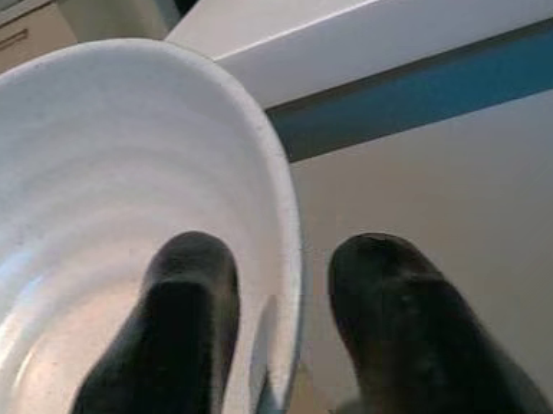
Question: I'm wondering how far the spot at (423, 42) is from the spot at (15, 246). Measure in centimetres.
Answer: The distance is about 20.4 centimetres.

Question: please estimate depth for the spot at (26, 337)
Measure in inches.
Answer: 6.7 inches from the camera.

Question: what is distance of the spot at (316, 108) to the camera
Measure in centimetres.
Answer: That's 32.2 centimetres.

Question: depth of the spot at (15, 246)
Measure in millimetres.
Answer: That's 177 millimetres.

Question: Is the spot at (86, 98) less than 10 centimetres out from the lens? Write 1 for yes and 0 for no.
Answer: 0

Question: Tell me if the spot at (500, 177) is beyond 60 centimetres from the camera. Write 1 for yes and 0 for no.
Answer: 0

